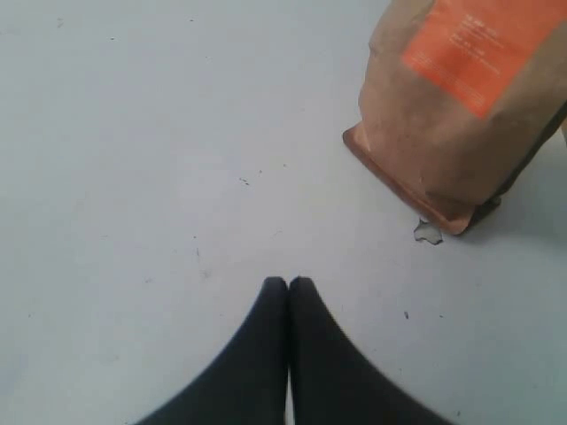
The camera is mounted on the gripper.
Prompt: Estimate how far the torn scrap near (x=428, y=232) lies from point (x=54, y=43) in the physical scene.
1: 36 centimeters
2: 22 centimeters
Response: 1

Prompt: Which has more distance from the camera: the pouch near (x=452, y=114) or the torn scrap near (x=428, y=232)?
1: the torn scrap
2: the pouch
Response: 1

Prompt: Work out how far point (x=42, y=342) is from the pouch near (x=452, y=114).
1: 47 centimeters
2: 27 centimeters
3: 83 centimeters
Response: 2

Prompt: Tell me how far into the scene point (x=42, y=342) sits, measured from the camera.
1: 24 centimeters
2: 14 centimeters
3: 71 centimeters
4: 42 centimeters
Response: 1

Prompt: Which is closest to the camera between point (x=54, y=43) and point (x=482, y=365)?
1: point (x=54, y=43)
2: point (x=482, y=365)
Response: 2

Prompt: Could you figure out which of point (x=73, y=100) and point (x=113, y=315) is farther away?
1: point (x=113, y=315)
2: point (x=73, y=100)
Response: 2

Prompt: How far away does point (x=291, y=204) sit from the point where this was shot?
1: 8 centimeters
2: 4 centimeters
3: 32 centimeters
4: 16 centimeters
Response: 3

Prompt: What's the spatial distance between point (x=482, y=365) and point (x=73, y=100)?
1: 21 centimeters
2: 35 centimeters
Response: 2

